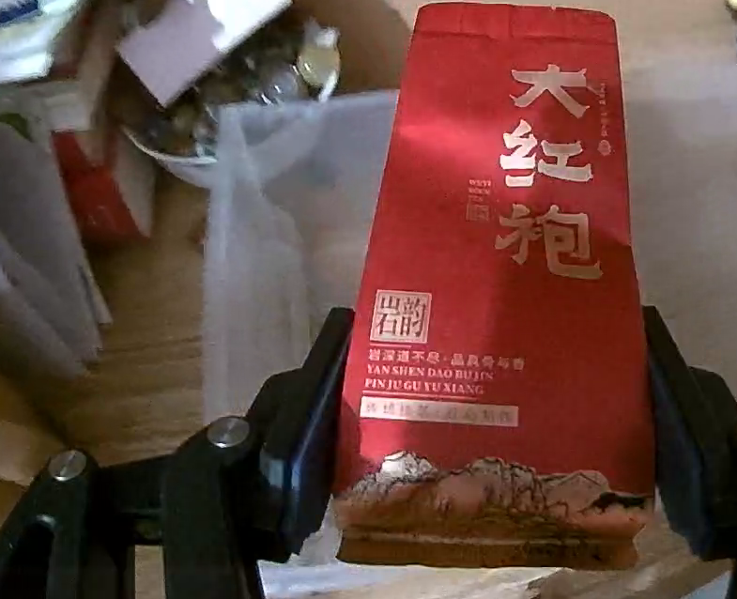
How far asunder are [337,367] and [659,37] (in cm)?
36.7

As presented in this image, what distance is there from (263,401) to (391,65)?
0.918 ft

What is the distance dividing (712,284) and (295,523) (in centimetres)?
23.1

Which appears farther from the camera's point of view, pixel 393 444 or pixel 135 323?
pixel 135 323

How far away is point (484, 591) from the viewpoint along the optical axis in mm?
185

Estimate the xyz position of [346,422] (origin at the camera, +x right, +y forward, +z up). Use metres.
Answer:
(-0.004, 0.097, -0.021)

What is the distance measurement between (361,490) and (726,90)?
0.24 m

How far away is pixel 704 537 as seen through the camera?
0.210 ft

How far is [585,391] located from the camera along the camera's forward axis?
9.3 cm

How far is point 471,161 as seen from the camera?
0.12 metres

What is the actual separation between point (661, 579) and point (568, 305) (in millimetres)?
144

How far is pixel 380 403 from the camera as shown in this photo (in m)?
0.10

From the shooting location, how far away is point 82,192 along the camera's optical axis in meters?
0.23

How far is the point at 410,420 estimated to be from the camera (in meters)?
0.10

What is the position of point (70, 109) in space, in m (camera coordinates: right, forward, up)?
(-0.120, 0.196, 0.065)

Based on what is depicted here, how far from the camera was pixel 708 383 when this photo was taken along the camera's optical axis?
8.4cm

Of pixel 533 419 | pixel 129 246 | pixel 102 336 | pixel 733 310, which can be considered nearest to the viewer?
pixel 533 419

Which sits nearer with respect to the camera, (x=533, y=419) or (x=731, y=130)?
(x=533, y=419)

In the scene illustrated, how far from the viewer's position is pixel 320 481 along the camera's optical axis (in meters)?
0.09

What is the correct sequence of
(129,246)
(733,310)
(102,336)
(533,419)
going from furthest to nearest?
(129,246)
(102,336)
(733,310)
(533,419)

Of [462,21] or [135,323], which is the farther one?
[135,323]

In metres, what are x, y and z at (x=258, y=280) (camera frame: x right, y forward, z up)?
(-0.040, 0.206, 0.006)

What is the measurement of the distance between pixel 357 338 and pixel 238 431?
0.092ft
